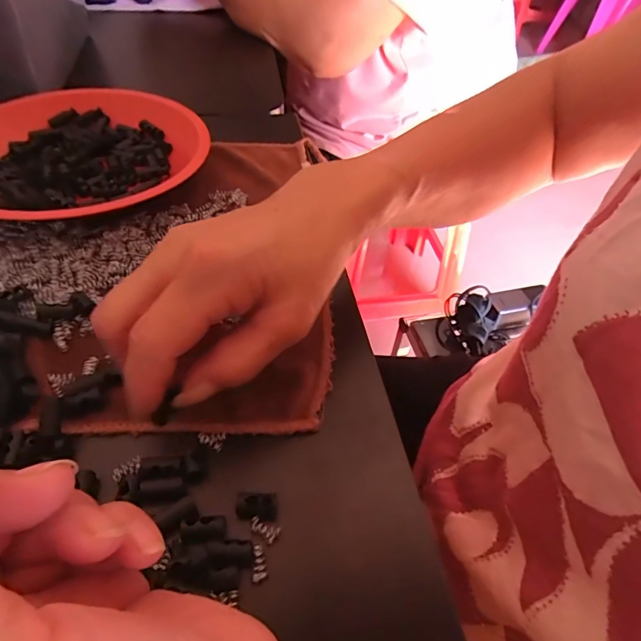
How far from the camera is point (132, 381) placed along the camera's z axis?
195mm

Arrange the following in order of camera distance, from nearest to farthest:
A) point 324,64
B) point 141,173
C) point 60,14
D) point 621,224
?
point 621,224 < point 141,173 < point 324,64 < point 60,14

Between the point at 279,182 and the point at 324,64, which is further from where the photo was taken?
the point at 324,64

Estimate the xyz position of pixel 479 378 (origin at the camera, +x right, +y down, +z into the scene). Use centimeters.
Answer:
(12.8, 4.7, 36.9)

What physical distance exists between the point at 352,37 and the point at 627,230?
0.49m

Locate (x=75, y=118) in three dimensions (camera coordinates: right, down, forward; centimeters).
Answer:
(-21.6, -17.9, 40.6)

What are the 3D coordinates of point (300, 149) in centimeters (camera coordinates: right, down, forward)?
(-1.7, -15.2, 40.6)

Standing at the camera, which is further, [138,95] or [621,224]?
[138,95]

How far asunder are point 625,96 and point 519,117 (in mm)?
60

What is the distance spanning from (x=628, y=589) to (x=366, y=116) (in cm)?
72.3

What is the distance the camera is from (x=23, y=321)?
258 mm

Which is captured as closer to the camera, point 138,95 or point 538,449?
point 538,449

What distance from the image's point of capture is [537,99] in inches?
12.40

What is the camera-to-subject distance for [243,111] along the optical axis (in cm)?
70.2

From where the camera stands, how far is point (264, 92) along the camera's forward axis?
0.66 m

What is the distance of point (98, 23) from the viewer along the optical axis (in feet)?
2.20

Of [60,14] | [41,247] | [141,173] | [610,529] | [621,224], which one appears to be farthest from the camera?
[60,14]

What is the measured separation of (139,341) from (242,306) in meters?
0.04

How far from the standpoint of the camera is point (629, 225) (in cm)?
19.5

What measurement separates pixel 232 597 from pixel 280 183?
0.29m

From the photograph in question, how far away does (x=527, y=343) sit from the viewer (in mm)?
256

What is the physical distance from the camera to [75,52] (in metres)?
0.68

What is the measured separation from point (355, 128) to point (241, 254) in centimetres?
66.6
